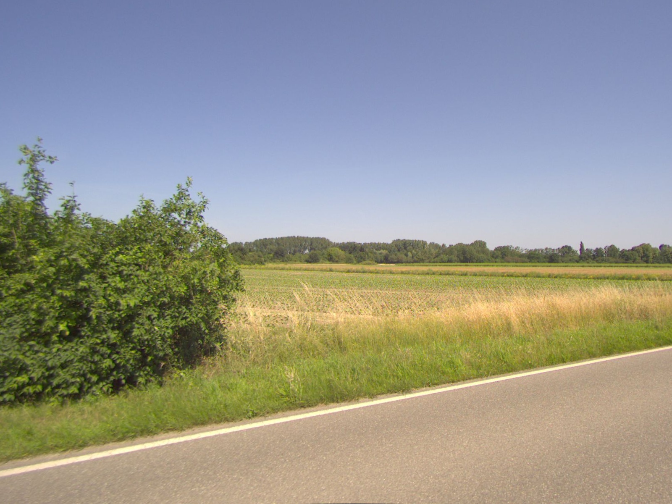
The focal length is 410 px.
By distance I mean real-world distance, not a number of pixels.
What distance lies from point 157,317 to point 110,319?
51 cm

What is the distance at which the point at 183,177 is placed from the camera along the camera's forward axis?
6.75m

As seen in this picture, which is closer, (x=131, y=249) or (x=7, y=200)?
(x=7, y=200)

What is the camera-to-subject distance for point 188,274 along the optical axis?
5743mm

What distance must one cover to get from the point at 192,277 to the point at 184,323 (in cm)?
59

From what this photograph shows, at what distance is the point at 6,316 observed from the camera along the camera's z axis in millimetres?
4777

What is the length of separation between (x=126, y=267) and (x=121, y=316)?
0.56 metres

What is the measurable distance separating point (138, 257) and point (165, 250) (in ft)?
1.26

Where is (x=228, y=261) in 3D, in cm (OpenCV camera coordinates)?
(-158, 14, 620)

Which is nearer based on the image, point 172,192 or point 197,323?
point 197,323

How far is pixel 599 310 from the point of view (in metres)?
10.5

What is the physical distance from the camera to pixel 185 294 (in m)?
5.76

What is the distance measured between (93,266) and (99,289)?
16.6 inches

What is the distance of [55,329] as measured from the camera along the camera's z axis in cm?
482

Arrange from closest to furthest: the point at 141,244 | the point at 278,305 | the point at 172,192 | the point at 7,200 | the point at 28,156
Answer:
the point at 28,156, the point at 7,200, the point at 141,244, the point at 172,192, the point at 278,305

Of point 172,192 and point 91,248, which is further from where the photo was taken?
point 172,192

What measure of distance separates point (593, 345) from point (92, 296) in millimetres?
7793

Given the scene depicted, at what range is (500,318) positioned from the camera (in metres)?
8.70

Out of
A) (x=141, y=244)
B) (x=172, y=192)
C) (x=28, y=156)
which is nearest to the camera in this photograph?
(x=28, y=156)

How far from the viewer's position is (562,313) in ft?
31.4

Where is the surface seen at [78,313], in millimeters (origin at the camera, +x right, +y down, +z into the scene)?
(-3033, 707, 5043)

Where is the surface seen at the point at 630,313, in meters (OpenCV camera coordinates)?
(8.07, 1.62, 10.94)

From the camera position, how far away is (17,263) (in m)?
5.00
